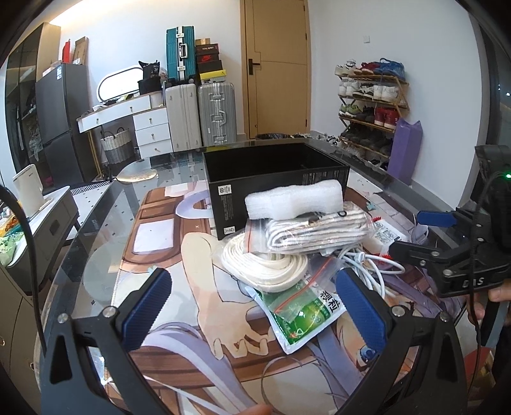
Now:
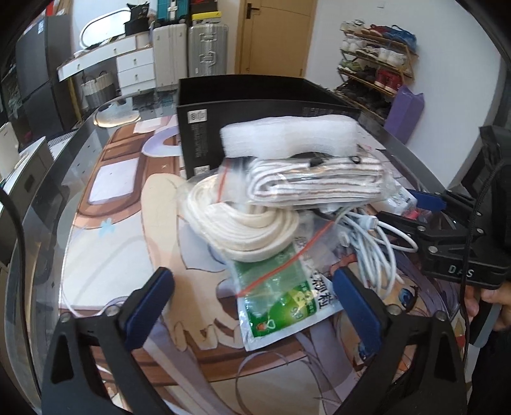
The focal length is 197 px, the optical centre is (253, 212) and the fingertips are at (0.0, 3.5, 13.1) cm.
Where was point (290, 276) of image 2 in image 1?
[305, 297]
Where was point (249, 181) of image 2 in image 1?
[268, 237]
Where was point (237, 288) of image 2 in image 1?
[265, 311]
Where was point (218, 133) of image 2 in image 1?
[243, 202]
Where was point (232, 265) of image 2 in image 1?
[259, 296]
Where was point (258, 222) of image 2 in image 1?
[278, 265]
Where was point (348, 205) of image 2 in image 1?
[345, 246]
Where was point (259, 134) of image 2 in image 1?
[272, 202]
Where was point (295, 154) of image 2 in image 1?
[299, 215]
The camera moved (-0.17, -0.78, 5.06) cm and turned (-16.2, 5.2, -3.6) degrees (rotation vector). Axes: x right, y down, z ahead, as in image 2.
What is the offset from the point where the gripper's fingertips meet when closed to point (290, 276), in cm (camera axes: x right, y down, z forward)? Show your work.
Same point in image 1: (305, 297)
Lens distortion: too large to triangulate
Depth ≈ 10.9 cm
Right of the camera ≈ 2.1 cm
Down from the camera ≈ 3.7 cm
Offset = (right, down, depth) - fingertips = (2.1, 3.7, 10.9) - (0.0, 3.5, 13.1) = (2.1, 0.2, -2.2) cm
Would closing now pinch that exact spot? maybe
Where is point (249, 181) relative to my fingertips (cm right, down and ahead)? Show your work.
Same point in image 1: (268, 237)
Lens distortion: small
Without the rotation = (268, 237) rotated by (16.2, -5.2, 3.6) degrees = (250, 181)
Parallax in x = 250 - 249 = 1 px, too small to triangulate
Depth ≈ 11.4 cm
Right of the camera = (x - centre x) × depth / focal length = (249 - 253) × 11.4 / 197 = -0.2 cm
Down from the camera = (y - centre y) × depth / focal length = (181 - 212) × 11.4 / 197 = -1.8 cm
Offset = (right, down, depth) - fingertips = (-0.2, -1.8, 11.4) - (0.0, 3.5, 13.1) = (-0.2, -5.3, -1.7) cm
Would closing now pinch that exact spot? no
